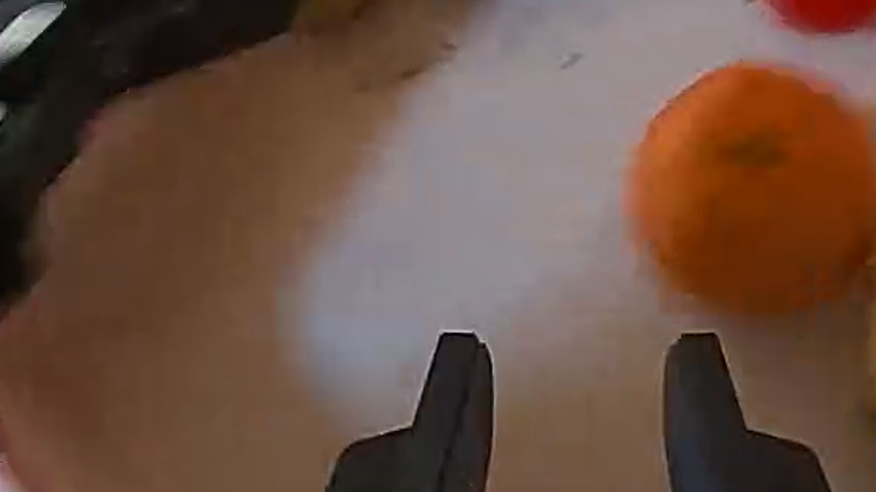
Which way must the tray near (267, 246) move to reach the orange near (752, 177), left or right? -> right
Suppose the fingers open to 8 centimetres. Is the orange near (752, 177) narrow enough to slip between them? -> yes
